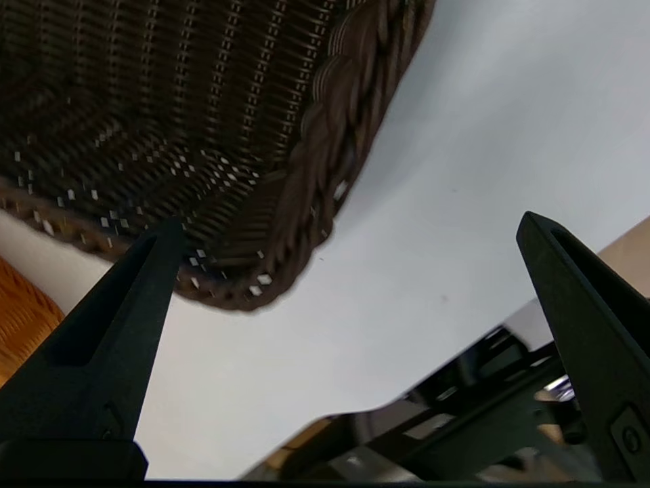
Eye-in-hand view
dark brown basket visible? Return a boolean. True
